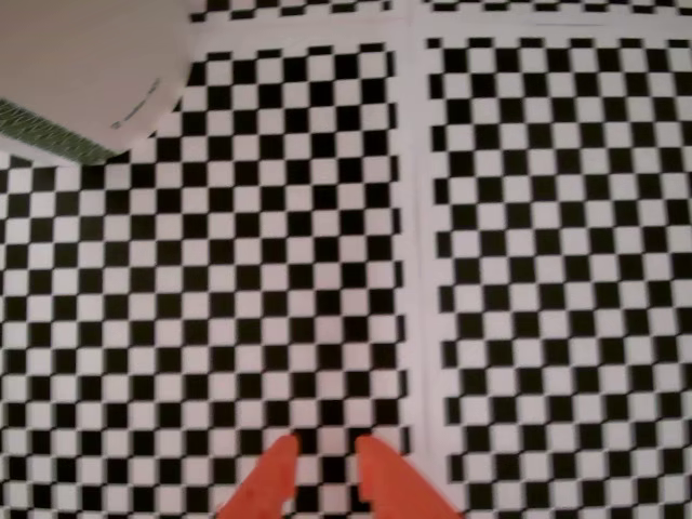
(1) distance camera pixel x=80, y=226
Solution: Around 9.8 centimetres.
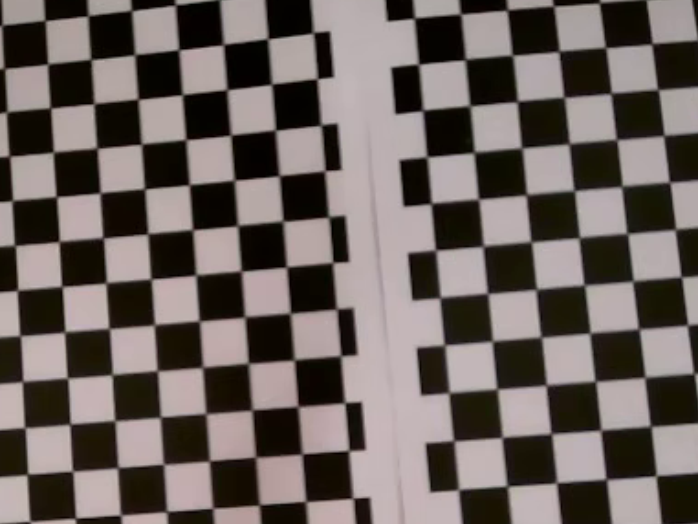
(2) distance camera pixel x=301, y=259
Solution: Around 9.4 centimetres.
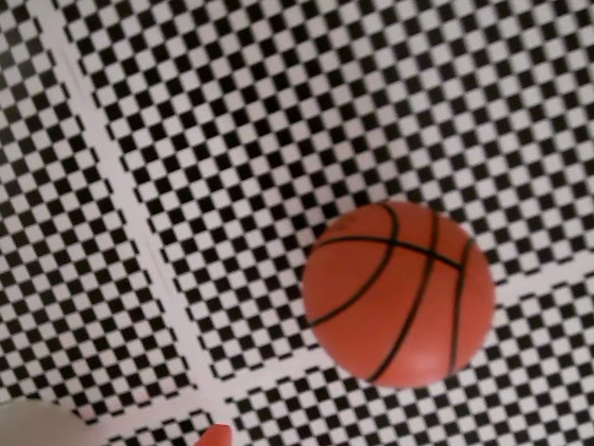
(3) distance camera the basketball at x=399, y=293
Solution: Around 12.0 centimetres.
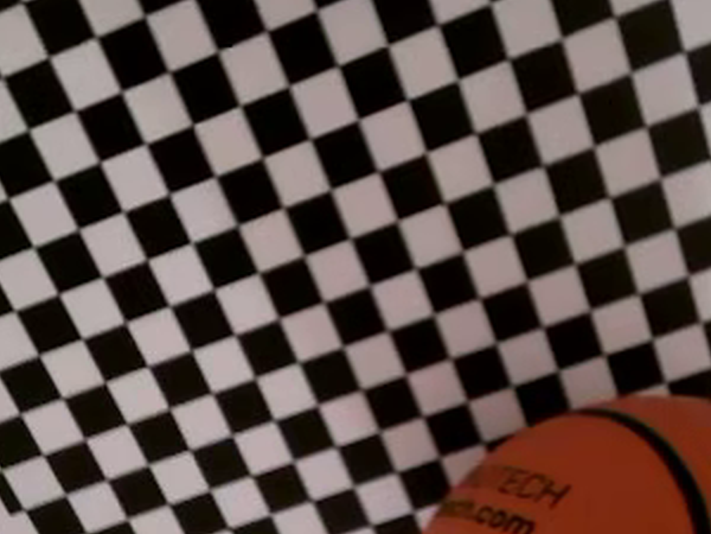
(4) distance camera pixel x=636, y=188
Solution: Around 10.4 centimetres.
